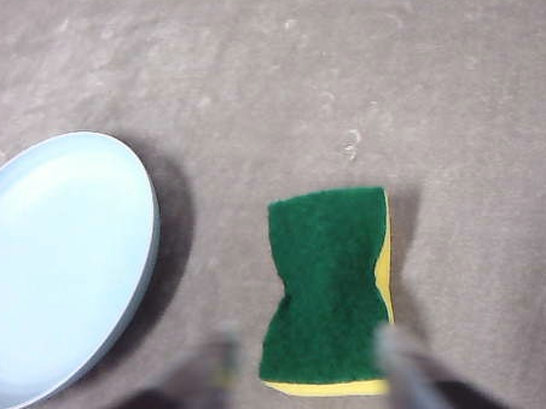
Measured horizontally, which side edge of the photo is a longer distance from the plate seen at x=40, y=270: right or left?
right
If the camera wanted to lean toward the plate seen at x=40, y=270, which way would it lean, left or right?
left
